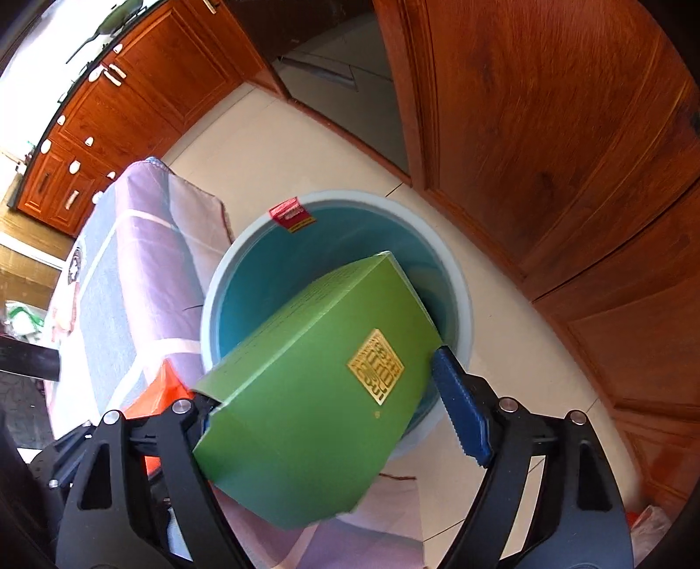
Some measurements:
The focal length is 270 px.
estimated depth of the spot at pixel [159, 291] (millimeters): 228
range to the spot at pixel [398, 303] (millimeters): 123
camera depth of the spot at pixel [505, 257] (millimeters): 451
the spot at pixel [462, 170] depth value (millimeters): 375
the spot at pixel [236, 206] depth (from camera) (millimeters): 855
